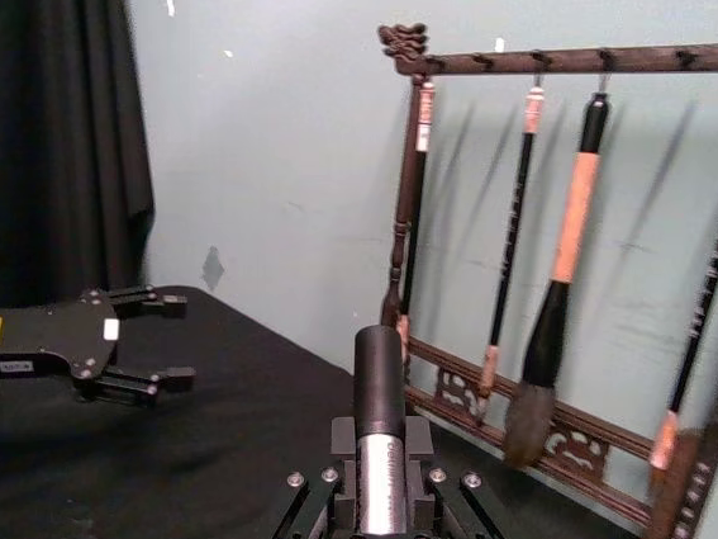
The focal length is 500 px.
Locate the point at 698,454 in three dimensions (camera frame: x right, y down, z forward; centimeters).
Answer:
(19.6, 10.7, 28.6)

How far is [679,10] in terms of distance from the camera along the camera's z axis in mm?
317

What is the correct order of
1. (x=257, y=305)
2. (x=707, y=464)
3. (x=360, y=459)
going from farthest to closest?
(x=257, y=305) > (x=707, y=464) > (x=360, y=459)

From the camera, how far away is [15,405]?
0.467 meters

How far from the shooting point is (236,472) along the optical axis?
1.339 feet

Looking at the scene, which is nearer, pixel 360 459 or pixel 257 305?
pixel 360 459

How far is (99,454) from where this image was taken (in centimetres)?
41.4

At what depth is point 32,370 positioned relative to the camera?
322 mm

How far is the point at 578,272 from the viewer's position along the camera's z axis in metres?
0.381

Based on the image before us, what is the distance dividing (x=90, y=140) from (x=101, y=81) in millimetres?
102

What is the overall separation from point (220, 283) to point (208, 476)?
1.422 feet

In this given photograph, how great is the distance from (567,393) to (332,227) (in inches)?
12.17

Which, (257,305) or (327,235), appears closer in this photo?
(327,235)

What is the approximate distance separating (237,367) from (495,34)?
0.436 metres

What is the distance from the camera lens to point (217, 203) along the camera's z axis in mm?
771

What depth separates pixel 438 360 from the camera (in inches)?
16.30

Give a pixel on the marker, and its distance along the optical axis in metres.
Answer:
(377, 438), 0.149 metres

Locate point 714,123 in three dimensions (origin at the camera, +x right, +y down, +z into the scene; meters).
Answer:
(0.220, -0.090, 0.308)
